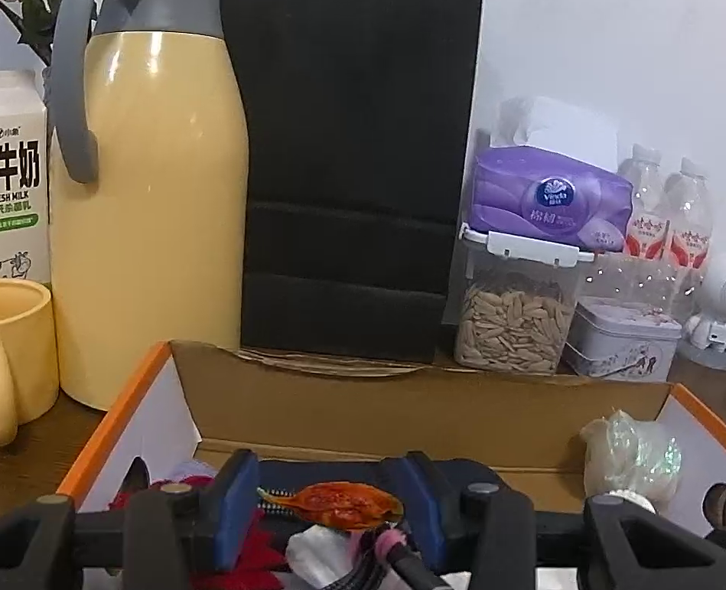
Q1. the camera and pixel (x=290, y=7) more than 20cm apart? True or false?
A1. True

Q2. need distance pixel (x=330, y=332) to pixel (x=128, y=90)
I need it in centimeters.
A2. Best guess: 27.2cm.

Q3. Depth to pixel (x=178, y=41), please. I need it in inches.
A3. It's roughly 12.4in from the lens.

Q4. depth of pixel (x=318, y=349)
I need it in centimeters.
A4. It's about 50.1cm away.

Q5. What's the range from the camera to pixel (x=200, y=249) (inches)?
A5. It's 13.8in away.

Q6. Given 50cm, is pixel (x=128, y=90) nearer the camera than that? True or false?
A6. True

